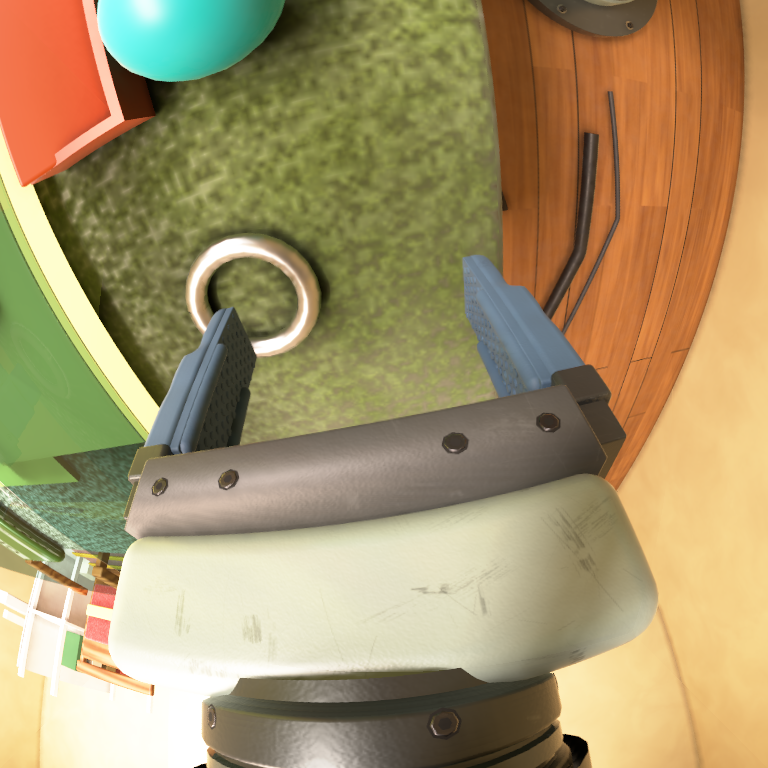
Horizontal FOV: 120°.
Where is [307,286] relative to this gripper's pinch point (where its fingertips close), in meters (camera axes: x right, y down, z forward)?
(-0.023, -0.014, 0.017)

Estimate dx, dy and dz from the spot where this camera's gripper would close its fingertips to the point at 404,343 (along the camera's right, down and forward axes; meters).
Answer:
(0.025, 0.008, 0.060)

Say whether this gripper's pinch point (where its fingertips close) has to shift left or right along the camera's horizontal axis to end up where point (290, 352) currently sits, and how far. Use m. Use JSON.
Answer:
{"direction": "left", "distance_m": 0.040}

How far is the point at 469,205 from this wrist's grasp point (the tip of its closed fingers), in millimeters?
76

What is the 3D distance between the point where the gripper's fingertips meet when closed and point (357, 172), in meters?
0.062

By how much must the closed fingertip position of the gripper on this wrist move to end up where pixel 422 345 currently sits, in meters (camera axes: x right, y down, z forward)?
(0.036, 0.009, 0.062)

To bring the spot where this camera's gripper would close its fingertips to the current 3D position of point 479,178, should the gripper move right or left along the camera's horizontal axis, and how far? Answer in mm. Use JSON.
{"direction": "right", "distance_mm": 58}

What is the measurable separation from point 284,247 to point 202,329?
6.4 cm

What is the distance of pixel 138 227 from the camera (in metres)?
0.143

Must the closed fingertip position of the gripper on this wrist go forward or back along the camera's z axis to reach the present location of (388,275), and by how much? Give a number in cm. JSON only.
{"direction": "forward", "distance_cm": 3.0}

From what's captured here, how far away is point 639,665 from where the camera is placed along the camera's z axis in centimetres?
135.9

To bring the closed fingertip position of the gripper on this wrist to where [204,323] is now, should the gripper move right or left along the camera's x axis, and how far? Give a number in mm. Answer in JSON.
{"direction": "left", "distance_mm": 80}

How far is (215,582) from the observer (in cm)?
4.9

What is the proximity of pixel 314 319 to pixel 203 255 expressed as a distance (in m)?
0.064

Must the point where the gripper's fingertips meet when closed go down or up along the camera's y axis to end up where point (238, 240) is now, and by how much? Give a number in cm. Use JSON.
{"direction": "up", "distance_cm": 3.3}

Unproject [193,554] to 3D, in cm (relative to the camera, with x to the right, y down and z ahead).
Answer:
(-3.3, 2.9, 5.3)

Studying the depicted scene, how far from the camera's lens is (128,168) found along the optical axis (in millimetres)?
122

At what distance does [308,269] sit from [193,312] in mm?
64

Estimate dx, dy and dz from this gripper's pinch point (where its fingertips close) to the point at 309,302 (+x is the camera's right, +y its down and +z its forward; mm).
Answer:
(-23, -8, 23)

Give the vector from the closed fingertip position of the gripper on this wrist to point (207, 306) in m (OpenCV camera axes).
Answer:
(-0.078, -0.008, 0.022)
